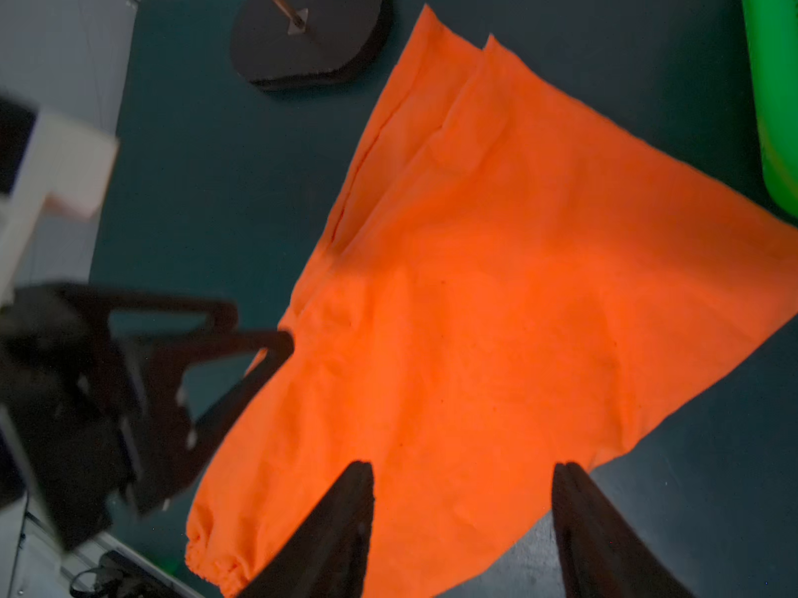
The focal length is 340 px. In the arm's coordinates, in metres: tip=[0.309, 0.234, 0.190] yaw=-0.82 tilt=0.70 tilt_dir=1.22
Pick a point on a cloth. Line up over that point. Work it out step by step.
Cloth: pixel (539, 281)
Where the gripper would land: (527, 403)
Error right in the picture ~ 0.012 m
Error up in the picture ~ 0.087 m
Picture right, in the arm's axes = (cos(yaw), sin(yaw)) = (cos(-0.82), sin(-0.82)) = (0.682, -0.731)
Picture up, in the arm's axes = (-sin(yaw), cos(yaw)) = (0.731, 0.682)
Move = error right * picture right + error up * picture up = 0.012 * (0.682, -0.731) + 0.087 * (0.731, 0.682) = (0.072, 0.051) m
Target = tip + move = (0.309, 0.234) + (0.072, 0.051) = (0.381, 0.285) m
Distance to move = sqrt(0.072**2 + 0.051**2) = 0.088 m
Lined up before the move (within 0.02 m)? 0.088 >= 0.02, so no
